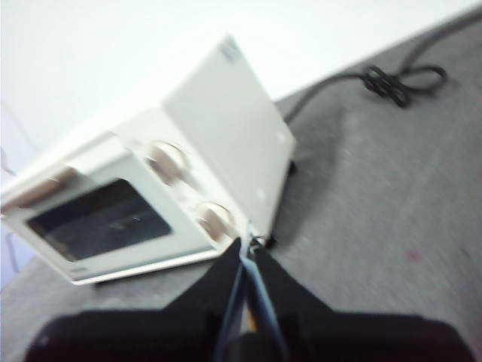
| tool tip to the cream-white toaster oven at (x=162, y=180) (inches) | 7.5 |
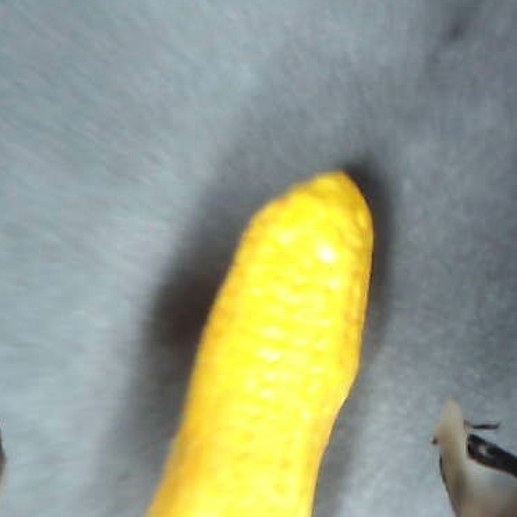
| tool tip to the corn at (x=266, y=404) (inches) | 0.5 |
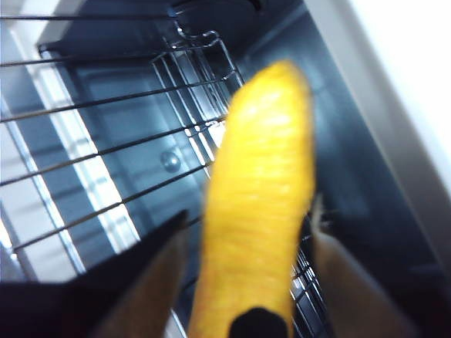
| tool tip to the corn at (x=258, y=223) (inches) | 0.7 |
